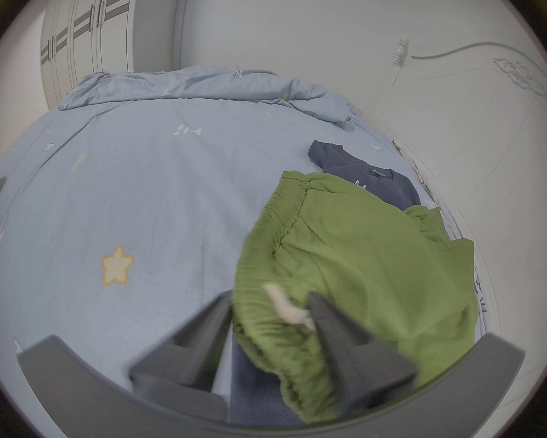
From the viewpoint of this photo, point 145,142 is 19.0 cm away.
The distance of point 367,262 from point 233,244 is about 11.9 cm.
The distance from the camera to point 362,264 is 12.1 cm.
